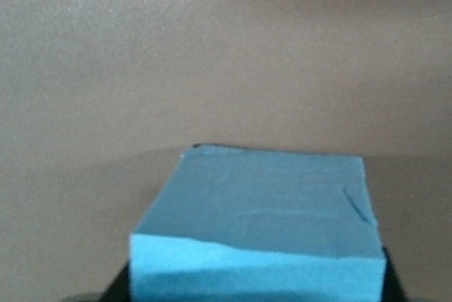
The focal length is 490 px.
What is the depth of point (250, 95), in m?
0.158
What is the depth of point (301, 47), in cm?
15.4
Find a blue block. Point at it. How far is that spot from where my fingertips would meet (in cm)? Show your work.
Where the fingertips would meet: pixel (263, 286), depth ≈ 16.4 cm
Blue block: pixel (257, 260), depth ≈ 11.3 cm
Ahead = object depth − fingertip depth = 11.3 − 16.4 = -5.1 cm
Right of the fingertips ≈ 0.2 cm
Down from the fingertips ≈ -2.5 cm
Straight-line distance = √(ahead² + right² + down²) = √((-5.1)² + 0.2² + (-2.5)²) = 5.7 cm
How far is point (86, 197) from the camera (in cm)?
16.9
